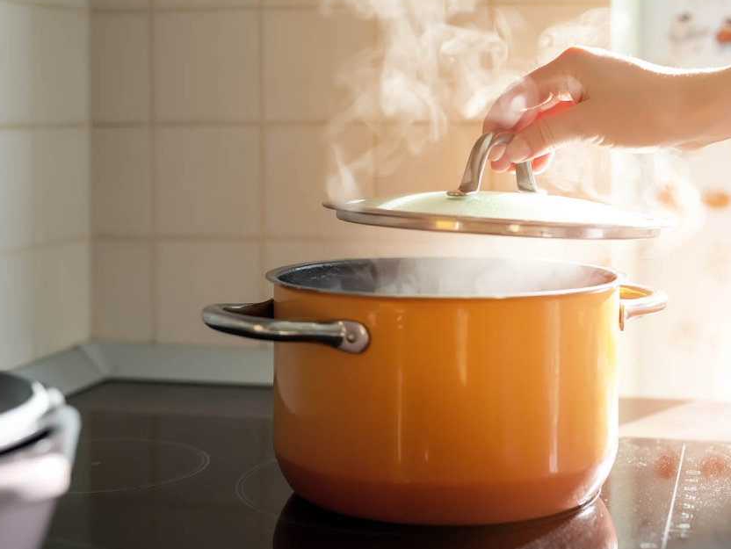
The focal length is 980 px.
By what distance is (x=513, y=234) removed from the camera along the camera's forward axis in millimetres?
680

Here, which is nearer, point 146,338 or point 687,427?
point 687,427

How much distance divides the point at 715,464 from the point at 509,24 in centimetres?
56

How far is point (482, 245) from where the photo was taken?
3.90 feet

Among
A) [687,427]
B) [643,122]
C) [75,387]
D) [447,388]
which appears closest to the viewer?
[447,388]

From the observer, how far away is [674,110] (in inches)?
31.6

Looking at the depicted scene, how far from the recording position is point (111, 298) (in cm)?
131

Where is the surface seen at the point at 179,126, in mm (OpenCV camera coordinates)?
(-238, -190, 1262)

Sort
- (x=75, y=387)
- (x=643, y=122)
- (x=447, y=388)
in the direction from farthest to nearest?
(x=75, y=387) → (x=643, y=122) → (x=447, y=388)

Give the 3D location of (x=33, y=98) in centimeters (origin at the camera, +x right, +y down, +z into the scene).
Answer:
(-39, -21, 116)

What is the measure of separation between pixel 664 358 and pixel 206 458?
3.55 feet

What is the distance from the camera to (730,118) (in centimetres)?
80

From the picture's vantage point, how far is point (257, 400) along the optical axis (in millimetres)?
1140

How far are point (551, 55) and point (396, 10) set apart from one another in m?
0.19

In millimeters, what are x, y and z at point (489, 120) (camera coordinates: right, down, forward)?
(120, -148, 945)

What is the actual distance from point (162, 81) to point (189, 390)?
1.30 ft

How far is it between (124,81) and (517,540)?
2.77 ft

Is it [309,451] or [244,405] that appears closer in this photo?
[309,451]

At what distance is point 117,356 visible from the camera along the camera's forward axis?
4.24 feet

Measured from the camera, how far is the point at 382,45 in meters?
1.18

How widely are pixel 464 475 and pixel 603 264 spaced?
568mm

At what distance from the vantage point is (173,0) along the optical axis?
125cm
